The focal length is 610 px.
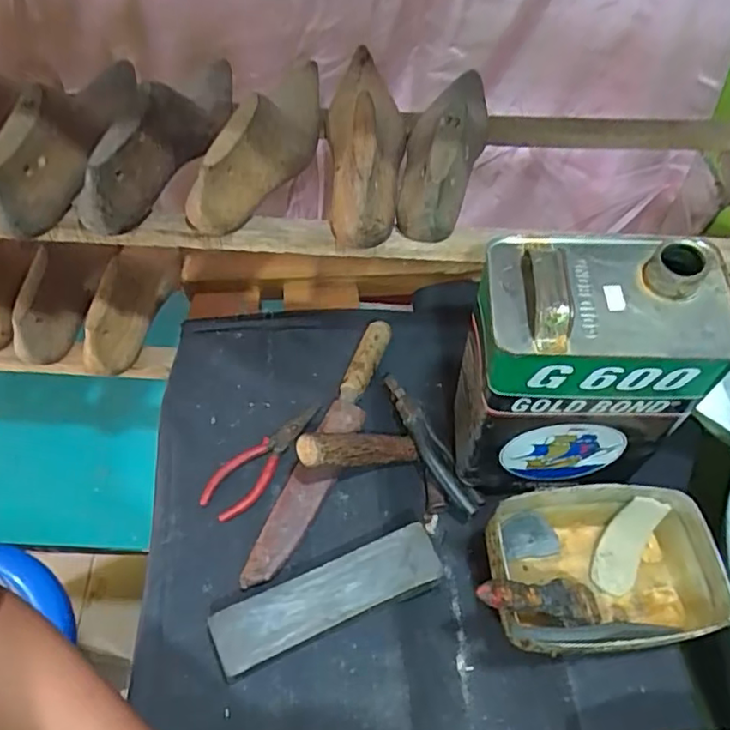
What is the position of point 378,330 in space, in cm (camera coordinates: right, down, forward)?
(1.4, -3.7, 65.6)

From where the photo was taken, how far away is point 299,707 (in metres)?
0.48

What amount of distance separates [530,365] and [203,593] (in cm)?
34.2

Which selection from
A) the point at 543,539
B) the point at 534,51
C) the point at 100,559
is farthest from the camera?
the point at 100,559

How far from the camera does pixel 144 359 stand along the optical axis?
681 mm

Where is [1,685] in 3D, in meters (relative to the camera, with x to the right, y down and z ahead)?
(-0.204, 0.180, 0.338)

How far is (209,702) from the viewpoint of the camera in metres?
0.48

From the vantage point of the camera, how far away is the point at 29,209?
0.48 m

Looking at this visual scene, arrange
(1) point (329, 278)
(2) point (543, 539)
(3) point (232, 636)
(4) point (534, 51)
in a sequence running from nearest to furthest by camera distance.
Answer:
(3) point (232, 636), (2) point (543, 539), (1) point (329, 278), (4) point (534, 51)

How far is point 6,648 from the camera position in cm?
34.9

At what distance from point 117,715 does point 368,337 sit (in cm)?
40.8

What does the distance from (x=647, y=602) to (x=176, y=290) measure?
592 mm

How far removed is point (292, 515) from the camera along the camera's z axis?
55.7 cm

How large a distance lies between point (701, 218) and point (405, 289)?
1.475ft

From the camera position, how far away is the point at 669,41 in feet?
2.60

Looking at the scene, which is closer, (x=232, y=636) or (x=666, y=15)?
(x=232, y=636)

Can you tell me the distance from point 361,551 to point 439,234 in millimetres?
278

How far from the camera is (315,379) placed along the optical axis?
654 millimetres

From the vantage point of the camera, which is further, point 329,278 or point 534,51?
point 534,51

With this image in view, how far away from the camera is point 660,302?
0.42 m

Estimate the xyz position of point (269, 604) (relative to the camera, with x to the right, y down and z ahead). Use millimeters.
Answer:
(-77, 194, 493)

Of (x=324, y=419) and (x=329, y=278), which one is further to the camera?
(x=329, y=278)

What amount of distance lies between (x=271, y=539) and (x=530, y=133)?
1.546 ft
